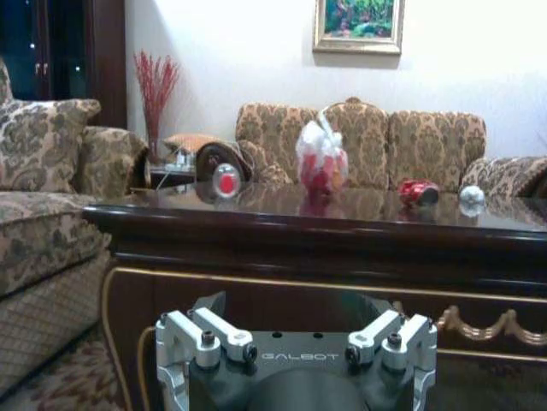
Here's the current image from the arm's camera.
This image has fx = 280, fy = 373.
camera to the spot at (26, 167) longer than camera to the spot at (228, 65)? nope
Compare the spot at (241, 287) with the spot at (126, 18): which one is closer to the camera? the spot at (241, 287)
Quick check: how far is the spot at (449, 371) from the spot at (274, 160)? ~1.78 meters
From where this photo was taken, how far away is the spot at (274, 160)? ~2.23 meters
